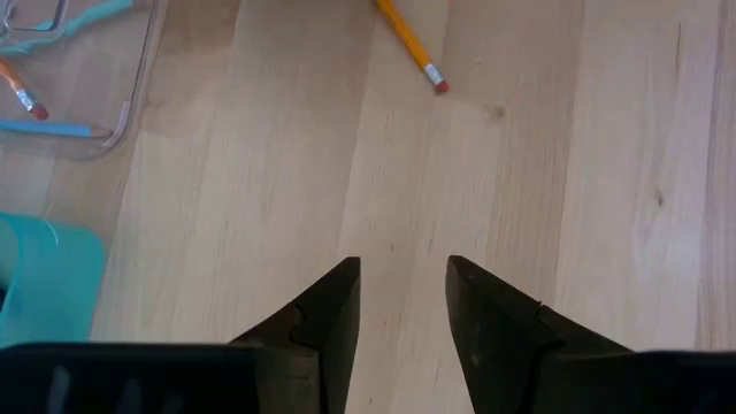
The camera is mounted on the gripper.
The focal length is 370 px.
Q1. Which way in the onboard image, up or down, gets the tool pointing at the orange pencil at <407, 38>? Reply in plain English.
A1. Aiming the end effector at the orange pencil at <407, 38> requires, in the camera image, a move up.

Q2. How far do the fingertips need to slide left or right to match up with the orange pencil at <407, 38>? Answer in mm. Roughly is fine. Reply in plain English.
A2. The side offset from the fingertips to the orange pencil at <407, 38> works out to 13 millimeters right.

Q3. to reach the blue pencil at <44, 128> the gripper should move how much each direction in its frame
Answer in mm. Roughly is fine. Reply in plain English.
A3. The arm brings its fingertips to the blue pencil at <44, 128> by translating the gripper 218 millimeters left, 25 millimeters up and 140 millimeters forward.

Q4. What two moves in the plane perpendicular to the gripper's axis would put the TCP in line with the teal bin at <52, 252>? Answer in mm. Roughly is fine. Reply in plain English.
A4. Aligning the claw with the teal bin at <52, 252> in the end effector's frame takes 171 millimeters left and 27 millimeters down.

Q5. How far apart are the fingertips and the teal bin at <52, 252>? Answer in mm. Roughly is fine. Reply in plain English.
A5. Measured at the fingertips, my distance to the teal bin at <52, 252> is 186 millimeters.

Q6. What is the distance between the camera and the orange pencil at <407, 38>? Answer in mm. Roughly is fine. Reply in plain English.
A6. The orange pencil at <407, 38> appears at a camera distance of 247 millimeters.

